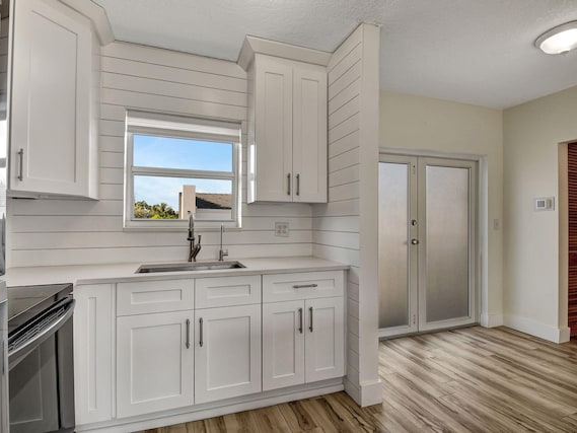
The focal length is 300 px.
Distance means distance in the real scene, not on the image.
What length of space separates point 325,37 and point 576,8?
5.17ft

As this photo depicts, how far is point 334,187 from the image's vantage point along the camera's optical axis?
2384 mm

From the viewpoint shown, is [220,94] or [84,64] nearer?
[84,64]

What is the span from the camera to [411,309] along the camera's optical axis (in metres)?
3.24

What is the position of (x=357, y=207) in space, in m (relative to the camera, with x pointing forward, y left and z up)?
(2.06, -0.47, 0.06)

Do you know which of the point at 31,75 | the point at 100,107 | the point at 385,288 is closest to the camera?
the point at 31,75

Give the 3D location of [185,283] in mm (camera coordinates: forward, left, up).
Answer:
(1772, 630, -406)

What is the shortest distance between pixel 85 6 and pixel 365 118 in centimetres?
190

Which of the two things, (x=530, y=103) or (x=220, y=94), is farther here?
(x=530, y=103)

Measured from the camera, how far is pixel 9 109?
4.68 ft

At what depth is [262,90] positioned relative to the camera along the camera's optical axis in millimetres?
2298

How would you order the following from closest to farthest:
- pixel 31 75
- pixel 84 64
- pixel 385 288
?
1. pixel 31 75
2. pixel 84 64
3. pixel 385 288

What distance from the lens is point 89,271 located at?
5.93 feet

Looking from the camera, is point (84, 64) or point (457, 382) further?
point (457, 382)

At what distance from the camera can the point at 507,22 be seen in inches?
81.9

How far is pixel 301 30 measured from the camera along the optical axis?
2.12m

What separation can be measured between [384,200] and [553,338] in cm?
219

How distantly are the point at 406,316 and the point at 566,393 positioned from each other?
1.29 m

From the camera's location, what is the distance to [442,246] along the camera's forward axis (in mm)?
3444

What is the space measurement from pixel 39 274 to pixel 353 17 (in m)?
2.56

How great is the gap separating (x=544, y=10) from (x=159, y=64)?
2.69 meters

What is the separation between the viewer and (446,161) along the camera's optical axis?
3.48 metres

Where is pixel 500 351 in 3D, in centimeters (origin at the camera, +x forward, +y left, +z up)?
(291, -202, -129)
